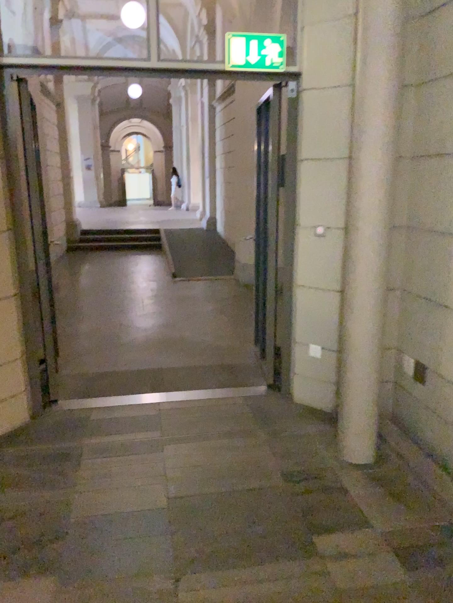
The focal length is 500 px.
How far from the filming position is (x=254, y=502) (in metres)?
2.42

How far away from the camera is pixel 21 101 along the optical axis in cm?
296

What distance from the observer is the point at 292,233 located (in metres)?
3.36

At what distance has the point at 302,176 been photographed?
3213 millimetres

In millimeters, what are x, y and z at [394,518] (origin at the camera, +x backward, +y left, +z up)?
(-2305, -775, -1028)

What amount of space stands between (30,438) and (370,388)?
6.54 feet

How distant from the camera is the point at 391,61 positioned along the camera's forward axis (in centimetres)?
276

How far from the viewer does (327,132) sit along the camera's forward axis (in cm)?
302

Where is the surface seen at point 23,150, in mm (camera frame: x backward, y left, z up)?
(-2998, 1207, 863)

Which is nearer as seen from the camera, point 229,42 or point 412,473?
point 412,473

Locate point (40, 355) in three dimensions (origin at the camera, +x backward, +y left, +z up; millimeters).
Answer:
(-3230, 1195, -392)

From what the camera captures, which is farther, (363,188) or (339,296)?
(339,296)

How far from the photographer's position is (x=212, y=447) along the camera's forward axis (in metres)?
2.90

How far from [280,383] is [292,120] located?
1874mm

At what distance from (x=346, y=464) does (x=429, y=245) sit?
4.27 ft

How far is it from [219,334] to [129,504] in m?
2.66

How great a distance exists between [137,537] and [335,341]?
5.28 ft

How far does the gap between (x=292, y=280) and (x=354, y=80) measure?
1372 millimetres

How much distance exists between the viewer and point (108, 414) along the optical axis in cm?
330

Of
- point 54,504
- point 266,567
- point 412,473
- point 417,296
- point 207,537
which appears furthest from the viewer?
point 417,296

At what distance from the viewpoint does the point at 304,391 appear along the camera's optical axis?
346 centimetres

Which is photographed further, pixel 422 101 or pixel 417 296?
pixel 417 296

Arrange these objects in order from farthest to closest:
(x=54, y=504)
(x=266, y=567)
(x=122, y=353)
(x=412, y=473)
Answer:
(x=122, y=353), (x=412, y=473), (x=54, y=504), (x=266, y=567)
